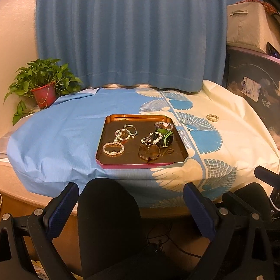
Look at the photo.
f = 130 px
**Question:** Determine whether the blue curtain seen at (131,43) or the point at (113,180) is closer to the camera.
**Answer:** The point at (113,180) is nearer.

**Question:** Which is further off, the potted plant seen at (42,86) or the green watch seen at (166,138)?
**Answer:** I think the potted plant.

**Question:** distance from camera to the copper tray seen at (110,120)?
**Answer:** The camera is 19.8 inches from the copper tray seen at (110,120).

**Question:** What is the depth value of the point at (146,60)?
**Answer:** That's 29.0 inches.

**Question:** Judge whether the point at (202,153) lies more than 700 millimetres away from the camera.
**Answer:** No.

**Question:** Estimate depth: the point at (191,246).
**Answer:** Depth: 20.7 inches.

